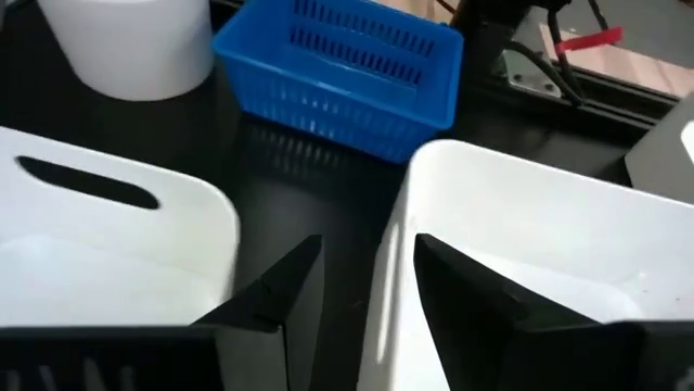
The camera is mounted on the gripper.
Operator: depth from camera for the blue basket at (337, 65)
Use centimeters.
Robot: 31.0 centimeters.
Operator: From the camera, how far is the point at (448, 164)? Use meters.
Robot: 0.173 meters.
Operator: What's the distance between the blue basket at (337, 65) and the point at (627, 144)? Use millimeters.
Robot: 276 millimeters.
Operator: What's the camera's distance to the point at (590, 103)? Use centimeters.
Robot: 32.0 centimeters.
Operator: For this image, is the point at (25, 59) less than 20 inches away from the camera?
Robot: Yep.
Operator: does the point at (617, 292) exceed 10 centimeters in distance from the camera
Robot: Yep.
